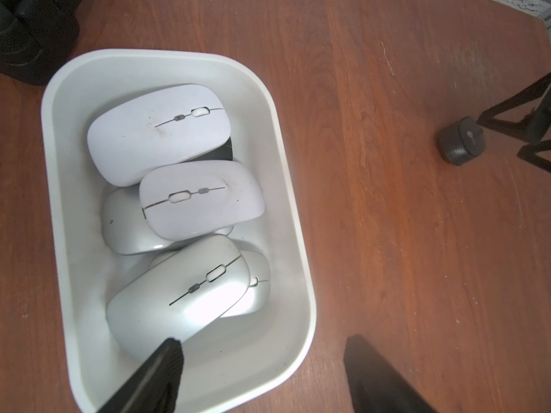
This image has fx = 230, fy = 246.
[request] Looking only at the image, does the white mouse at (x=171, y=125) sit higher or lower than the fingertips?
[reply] higher
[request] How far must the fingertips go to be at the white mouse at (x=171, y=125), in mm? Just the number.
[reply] 162
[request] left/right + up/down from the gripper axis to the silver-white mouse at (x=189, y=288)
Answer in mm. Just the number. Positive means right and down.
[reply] -57, 38
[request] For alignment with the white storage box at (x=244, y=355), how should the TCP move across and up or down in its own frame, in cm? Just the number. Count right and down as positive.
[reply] -1.8, 10.5
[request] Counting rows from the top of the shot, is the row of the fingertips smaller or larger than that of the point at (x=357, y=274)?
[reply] larger
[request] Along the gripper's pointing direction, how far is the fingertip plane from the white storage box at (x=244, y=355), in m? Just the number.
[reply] 0.065
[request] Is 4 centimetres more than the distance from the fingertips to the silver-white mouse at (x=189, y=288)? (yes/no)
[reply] no
